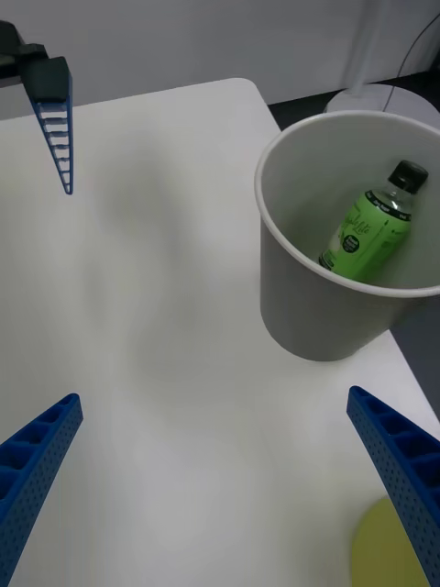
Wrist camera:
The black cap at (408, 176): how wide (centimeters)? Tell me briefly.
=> Best guess: 3.0 cm.
